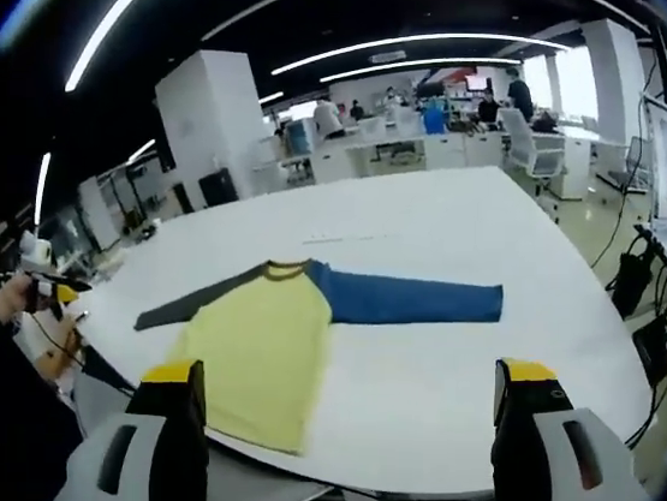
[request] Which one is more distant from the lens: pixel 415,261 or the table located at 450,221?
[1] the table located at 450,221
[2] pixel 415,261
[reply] [1] the table located at 450,221
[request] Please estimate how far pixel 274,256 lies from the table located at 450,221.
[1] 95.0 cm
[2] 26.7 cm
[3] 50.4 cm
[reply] [3] 50.4 cm
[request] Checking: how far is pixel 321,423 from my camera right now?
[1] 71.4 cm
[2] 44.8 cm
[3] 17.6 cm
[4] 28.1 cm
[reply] [4] 28.1 cm
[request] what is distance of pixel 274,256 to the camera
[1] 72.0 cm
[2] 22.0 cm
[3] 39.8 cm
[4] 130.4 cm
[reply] [1] 72.0 cm
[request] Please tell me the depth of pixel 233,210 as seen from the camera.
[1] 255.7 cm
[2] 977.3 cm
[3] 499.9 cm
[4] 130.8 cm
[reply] [4] 130.8 cm
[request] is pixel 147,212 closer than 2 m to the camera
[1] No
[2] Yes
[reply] [1] No
